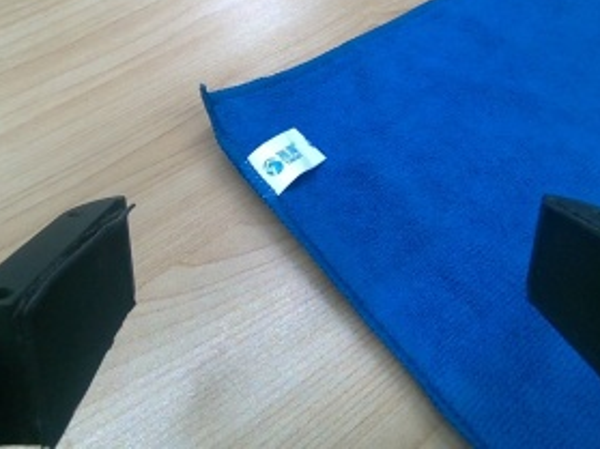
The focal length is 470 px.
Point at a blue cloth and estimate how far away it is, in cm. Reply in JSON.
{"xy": [547, 84], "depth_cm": 23.4}
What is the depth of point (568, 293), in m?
0.09
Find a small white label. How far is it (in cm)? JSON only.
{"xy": [284, 157], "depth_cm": 19.6}
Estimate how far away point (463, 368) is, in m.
0.17
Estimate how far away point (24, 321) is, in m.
0.06
